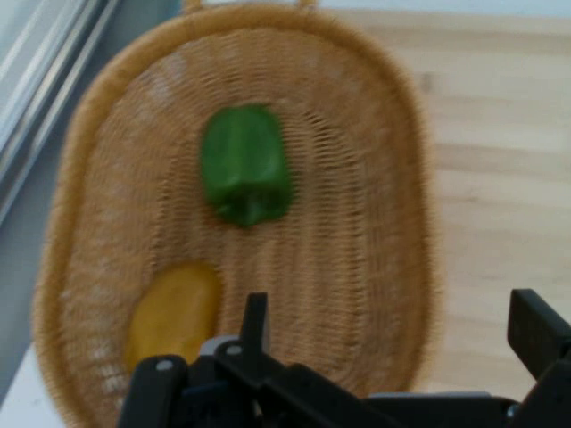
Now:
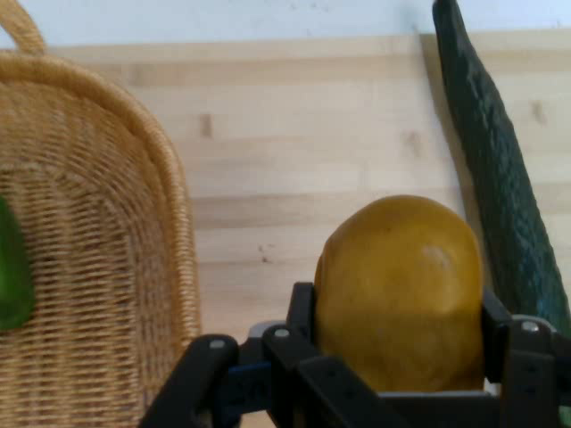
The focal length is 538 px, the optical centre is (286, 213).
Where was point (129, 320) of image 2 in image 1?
[358, 228]
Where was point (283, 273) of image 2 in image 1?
[486, 211]
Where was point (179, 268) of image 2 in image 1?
[423, 184]
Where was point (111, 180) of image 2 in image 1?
[350, 118]
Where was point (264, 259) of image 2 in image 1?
[470, 199]
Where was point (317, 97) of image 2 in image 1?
[529, 67]
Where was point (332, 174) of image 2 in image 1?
[538, 134]
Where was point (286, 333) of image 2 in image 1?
on the gripper
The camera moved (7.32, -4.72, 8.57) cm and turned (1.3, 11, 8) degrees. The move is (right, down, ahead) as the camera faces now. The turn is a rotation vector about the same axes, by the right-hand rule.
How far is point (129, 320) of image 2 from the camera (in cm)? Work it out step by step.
Same point in image 1: (358, 228)
Lens distortion: small
Without the rotation = (358, 228) rotated by (-1.3, -11, -8) degrees = (257, 237)
Parallax in x = 257 − 129 = 128 px
Pixels from centre = 257 − 286 = -29 px
Depth = (focal length × move right − pixels from centre × move ahead) ÷ parallax = (538 × 7.32 − (-29) × 8.57) ÷ 128 = (3938.16 − (-248.53)) ÷ 128 = 4186.69 ÷ 128 = 32.7 cm
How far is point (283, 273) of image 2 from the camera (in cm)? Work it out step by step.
Same point in image 1: (486, 211)
Lens distortion: small
Without the rotation = (486, 211) rotated by (-1.3, -11, -8) degrees = (374, 204)
Parallax in x = 374 − 283 = 91 px
Pixels from centre = 374 − 286 = 88 px
Depth = (focal length × move right − pixels from centre × move ahead) ÷ parallax = (538 × 7.32 − 88 × 8.57) ÷ 91 = (3938.16 − 754.16) ÷ 91 = 3184 ÷ 91 = 35.0 cm
